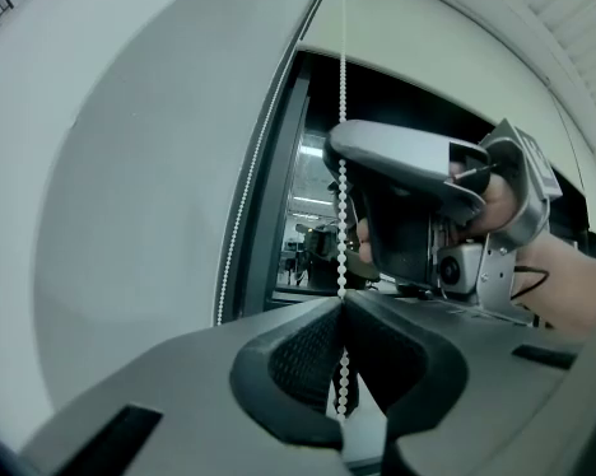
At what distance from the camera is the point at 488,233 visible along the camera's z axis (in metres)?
0.086

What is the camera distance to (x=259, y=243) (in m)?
0.313

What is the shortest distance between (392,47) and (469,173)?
0.453m

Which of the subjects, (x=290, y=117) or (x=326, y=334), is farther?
(x=290, y=117)

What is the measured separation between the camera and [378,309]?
0.084 metres

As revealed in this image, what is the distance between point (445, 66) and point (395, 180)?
1.716 ft

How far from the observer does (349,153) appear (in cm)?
9.7

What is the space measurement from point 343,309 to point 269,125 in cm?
30.3

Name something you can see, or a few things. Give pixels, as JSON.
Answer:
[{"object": "pale roller blind", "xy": [442, 46]}, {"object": "bead chain", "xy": [343, 185]}]

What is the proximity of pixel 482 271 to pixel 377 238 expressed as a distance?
7.3 centimetres

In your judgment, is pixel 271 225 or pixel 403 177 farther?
pixel 271 225

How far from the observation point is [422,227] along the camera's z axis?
0.126m

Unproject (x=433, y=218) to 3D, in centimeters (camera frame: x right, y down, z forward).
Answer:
(10.2, -1.2, 12.2)

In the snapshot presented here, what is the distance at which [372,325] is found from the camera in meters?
0.082

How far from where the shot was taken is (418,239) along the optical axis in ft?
0.419

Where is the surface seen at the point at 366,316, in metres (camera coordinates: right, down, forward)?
(0.031, 0.039, 0.087)

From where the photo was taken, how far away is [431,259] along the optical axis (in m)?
0.123
